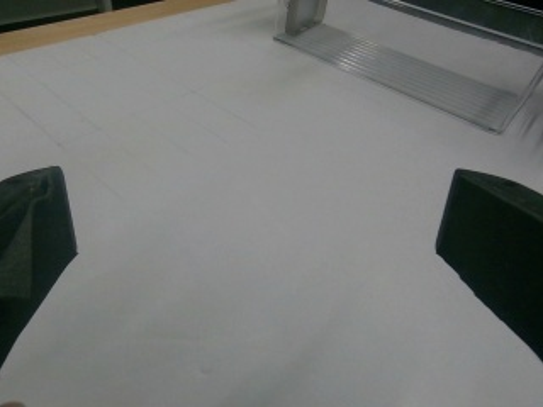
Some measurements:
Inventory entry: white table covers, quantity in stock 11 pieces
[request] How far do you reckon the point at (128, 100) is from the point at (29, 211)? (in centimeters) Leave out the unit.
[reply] 24.6
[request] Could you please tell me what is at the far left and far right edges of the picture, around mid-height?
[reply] Dark gripper fingers
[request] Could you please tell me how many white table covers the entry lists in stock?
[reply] 11 pieces
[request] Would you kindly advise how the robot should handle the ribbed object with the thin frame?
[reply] Grip its edge gently.
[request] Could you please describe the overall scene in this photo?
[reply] Two dark gripper fingers reach in from the left and right over a mostly bare, pale surface with faint crease lines. A greyish, ribbed object with a thin frame sits towards the top right, and a wood-coloured edge runs along the top left.
